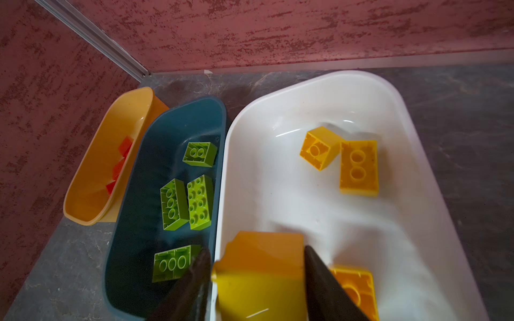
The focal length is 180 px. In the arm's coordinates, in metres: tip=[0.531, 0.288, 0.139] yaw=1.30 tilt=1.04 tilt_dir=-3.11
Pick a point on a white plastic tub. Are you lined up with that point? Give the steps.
White plastic tub: at (391, 234)
Going straight down, the gripper lands at: (251, 258)
Error right in the image ≈ 0.082 m
Error up in the image ≈ 0.016 m
Image right, in the arm's axes = (cos(yaw), sin(yaw)) = (cos(1.30), sin(1.30)) = (0.267, 0.964)
Image up, in the arm's axes = (-sin(yaw), cos(yaw)) = (-0.964, 0.267)
Move = error right × image right + error up × image up = 0.082 × (0.267, 0.964) + 0.016 × (-0.964, 0.267) = (0.006, 0.083) m
Target = tip + move = (0.531, 0.288) + (0.006, 0.083) = (0.537, 0.371) m
Length of the move = √(0.006² + 0.083²) = 0.083 m
Lined up (within 0.02 m)? 0.083 ≥ 0.02, so no
